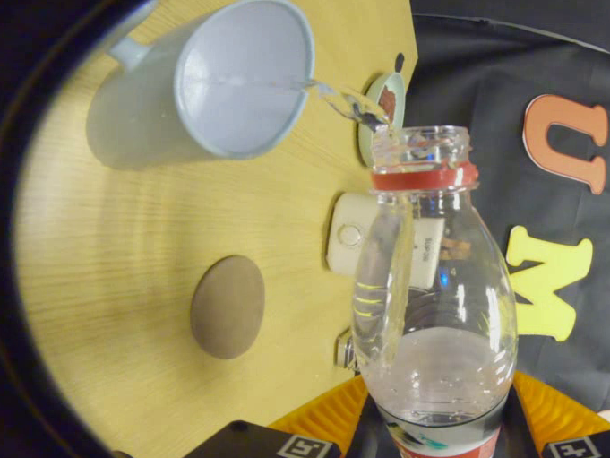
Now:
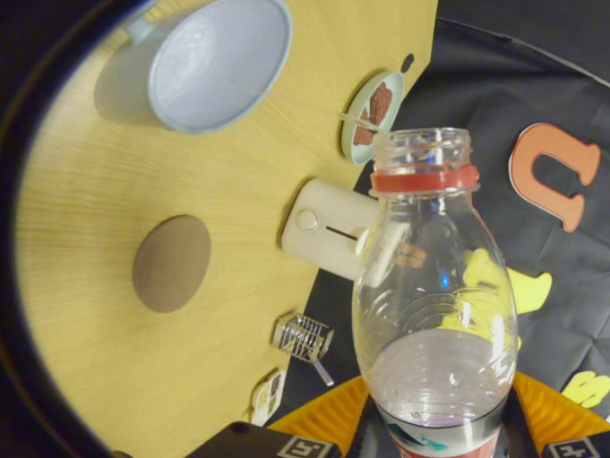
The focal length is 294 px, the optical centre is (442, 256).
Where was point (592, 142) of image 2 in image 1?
[596, 104]
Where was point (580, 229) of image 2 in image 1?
[607, 190]
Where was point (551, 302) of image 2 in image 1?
[596, 267]
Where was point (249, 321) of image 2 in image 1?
[315, 346]
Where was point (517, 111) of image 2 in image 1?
[517, 88]
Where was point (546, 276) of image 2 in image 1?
[586, 242]
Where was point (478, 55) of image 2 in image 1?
[460, 40]
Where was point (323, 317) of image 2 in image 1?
hidden
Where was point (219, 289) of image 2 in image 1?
[281, 322]
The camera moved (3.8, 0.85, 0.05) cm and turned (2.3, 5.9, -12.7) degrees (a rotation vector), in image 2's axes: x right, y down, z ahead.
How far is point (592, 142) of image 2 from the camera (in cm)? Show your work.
Match in image 1: (596, 104)
Lens distortion: too large to triangulate
Estimated depth ≈ 85.4 cm
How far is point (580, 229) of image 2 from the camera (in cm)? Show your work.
Match in image 1: (607, 190)
Lens distortion: too large to triangulate
Estimated depth ≈ 88.9 cm
